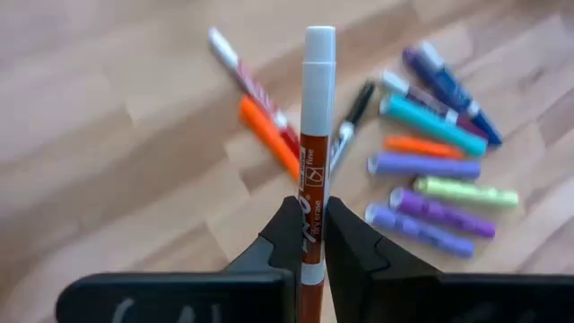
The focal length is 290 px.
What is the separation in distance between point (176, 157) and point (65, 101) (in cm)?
8.0

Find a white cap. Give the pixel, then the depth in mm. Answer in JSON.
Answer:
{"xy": [318, 94], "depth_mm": 84}

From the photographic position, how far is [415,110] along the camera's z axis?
0.859 feet

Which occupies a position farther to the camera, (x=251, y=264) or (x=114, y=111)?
(x=114, y=111)

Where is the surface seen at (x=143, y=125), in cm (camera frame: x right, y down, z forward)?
(-10.5, -2.8, 20.8)

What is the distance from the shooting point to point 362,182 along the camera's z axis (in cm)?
26.2

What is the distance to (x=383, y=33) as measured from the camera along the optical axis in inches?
10.67

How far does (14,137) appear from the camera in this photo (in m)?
0.185

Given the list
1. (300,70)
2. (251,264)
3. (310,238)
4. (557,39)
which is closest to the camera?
(251,264)

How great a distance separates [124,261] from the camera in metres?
0.203

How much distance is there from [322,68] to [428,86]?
0.247 m

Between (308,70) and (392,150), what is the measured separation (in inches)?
8.21

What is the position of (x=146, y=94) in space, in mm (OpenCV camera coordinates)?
(-103, -50, 209)

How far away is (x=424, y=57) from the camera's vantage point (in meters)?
0.277

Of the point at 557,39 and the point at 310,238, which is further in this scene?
the point at 557,39

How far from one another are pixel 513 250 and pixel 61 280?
0.422 metres

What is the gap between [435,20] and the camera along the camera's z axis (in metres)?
0.290

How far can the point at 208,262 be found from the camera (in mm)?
221
